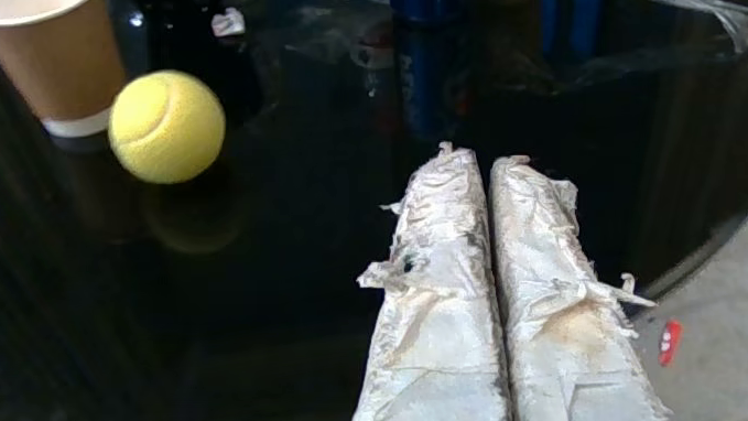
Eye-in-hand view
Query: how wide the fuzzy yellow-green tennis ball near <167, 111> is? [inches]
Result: 2.5 inches
